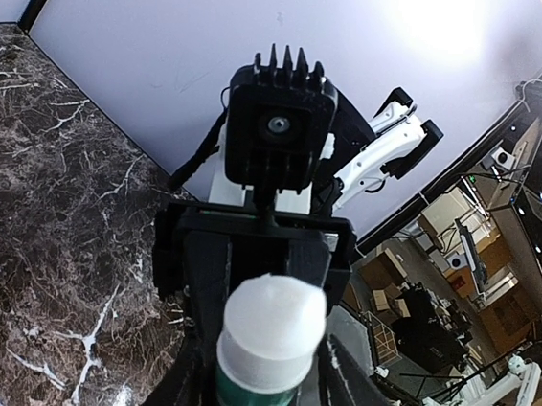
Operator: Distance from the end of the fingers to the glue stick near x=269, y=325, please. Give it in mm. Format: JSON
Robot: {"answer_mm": 39}
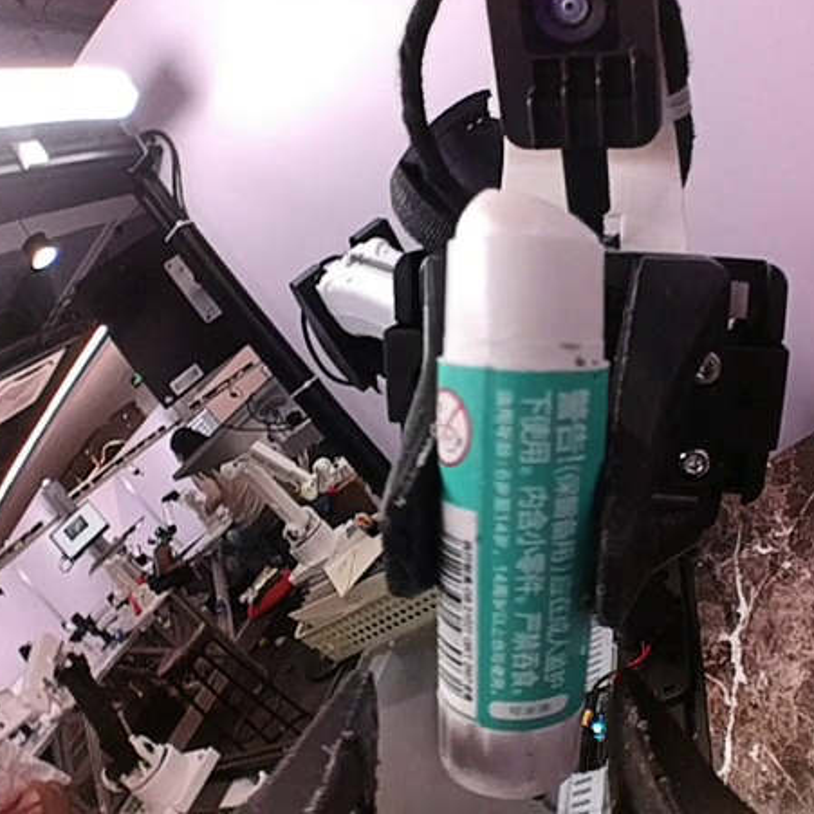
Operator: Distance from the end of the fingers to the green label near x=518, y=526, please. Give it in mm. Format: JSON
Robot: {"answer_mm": 38}
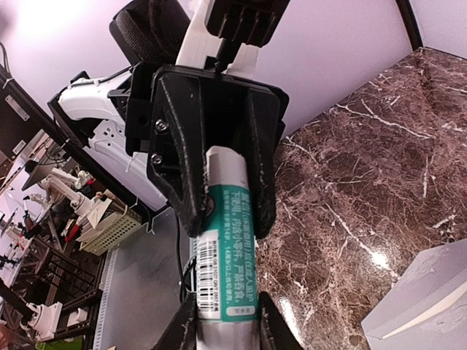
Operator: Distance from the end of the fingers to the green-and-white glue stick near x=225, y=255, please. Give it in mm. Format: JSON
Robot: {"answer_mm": 26}
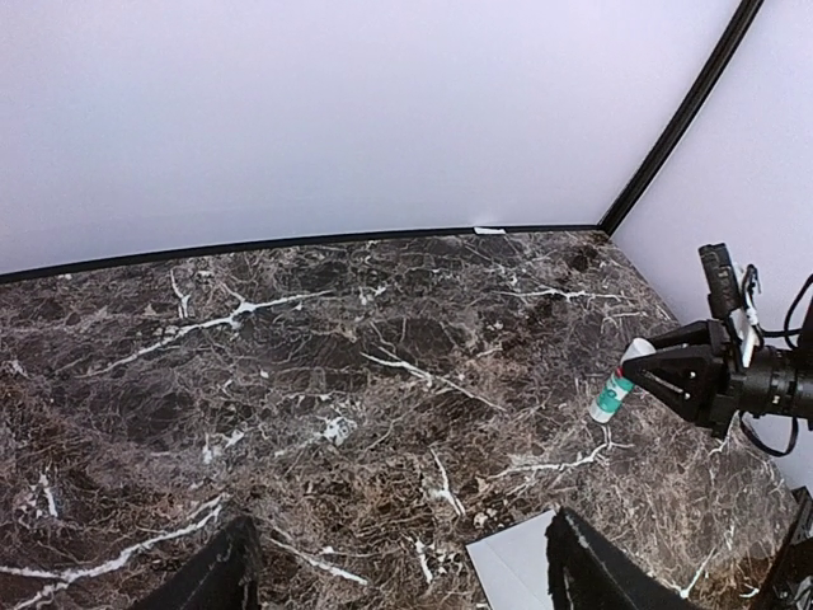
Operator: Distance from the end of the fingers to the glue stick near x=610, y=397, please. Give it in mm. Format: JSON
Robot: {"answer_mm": 330}
